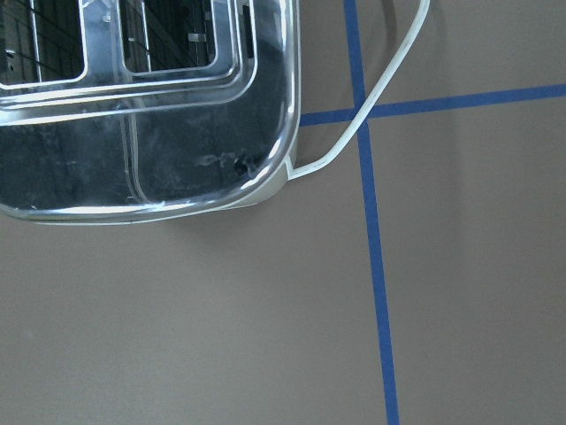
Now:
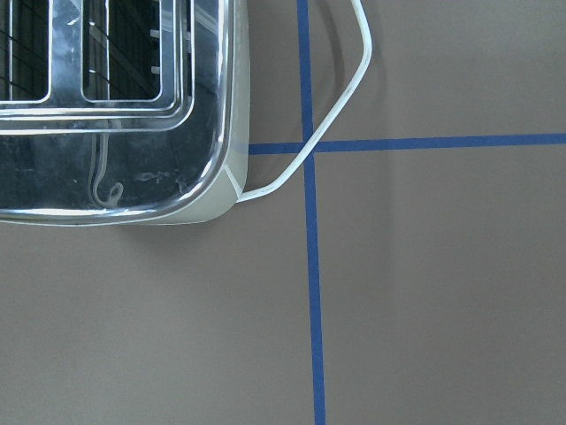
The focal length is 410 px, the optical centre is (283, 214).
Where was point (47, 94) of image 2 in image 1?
[83, 70]
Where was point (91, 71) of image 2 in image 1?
[130, 39]
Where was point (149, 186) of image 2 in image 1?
[213, 171]
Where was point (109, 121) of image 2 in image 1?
[157, 97]
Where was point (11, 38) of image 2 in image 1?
[33, 11]
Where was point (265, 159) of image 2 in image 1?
[314, 130]
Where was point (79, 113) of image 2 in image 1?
[122, 91]
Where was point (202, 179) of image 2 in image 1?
[273, 158]
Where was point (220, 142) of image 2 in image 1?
[290, 112]
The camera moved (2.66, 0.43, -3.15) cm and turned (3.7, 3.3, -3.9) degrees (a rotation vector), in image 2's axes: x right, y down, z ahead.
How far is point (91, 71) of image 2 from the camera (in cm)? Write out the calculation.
Same point in image 1: (130, 39)
Lens distortion: small
Corrected for the turn = (130, 39) rotated by (-3.7, -3.3, 3.9) degrees = (118, 55)
Parallax in x = 118 − 91 = 27 px
Pixels from centre = 118 − 283 = -165 px
Depth = (focal length × move right − pixels from centre × move ahead) ÷ parallax = (410 × 2.66 − (-165) × (-3.15)) ÷ 27 = (1090.6 − 519.75) ÷ 27 = 570.85 ÷ 27 = 21.1 cm
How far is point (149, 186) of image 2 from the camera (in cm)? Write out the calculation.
Same point in image 1: (213, 171)
Lens distortion: small
Corrected for the turn = (213, 171) rotated by (-3.7, -3.3, 3.9) degrees = (191, 192)
Parallax in x = 191 − 149 = 42 px
Pixels from centre = 191 − 283 = -92 px
Depth = (focal length × move right − pixels from centre × move ahead) ÷ parallax = (410 × 2.66 − (-92) × (-3.15)) ÷ 42 = (1090.6 − 289.8) ÷ 42 = 800.8 ÷ 42 = 19.1 cm
